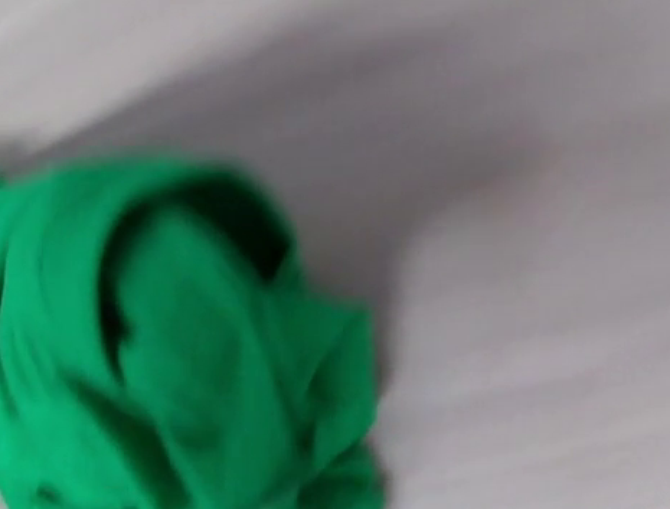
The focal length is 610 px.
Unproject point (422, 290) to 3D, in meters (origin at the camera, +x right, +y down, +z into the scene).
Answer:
(0.027, 0.011, 0.186)

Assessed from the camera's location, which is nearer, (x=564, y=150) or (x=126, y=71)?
(x=564, y=150)

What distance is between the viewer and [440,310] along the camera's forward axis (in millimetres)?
184

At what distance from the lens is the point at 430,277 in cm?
18.6

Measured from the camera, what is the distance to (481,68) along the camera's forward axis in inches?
7.14

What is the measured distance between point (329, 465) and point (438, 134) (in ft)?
0.356

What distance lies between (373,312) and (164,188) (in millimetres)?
76

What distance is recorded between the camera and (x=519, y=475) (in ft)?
0.570

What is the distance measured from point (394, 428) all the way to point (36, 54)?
0.226 meters

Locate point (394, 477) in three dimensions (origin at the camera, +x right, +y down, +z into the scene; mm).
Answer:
(20, 72, 187)

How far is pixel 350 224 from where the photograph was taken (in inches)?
7.66

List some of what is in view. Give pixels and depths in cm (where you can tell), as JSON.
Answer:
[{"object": "crumpled green shirt", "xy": [121, 372]}, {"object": "tabletop", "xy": [627, 170], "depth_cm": 16.6}]

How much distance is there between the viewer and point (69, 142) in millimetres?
237

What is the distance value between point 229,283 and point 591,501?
5.08 inches

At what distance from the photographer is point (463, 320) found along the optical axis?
182 millimetres

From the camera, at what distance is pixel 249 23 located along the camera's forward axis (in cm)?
20.9

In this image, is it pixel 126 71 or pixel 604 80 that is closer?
pixel 604 80
